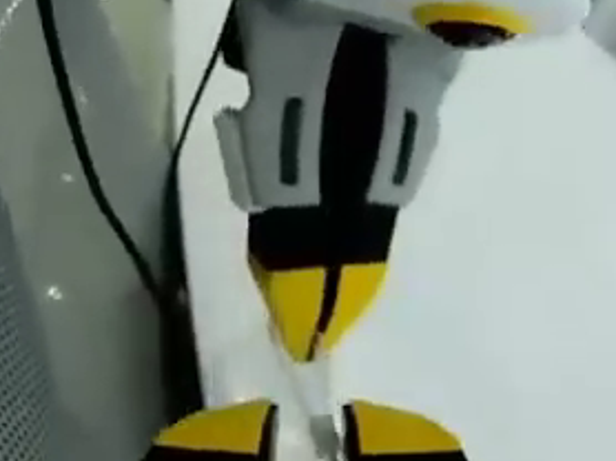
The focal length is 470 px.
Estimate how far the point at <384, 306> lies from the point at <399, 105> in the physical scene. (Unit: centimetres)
21.1 cm
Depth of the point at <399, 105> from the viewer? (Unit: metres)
0.157 m
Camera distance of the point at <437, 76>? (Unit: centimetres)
15.8 cm
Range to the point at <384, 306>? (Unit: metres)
0.341 m
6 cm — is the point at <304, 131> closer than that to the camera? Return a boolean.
False
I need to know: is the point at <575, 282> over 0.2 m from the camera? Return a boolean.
True
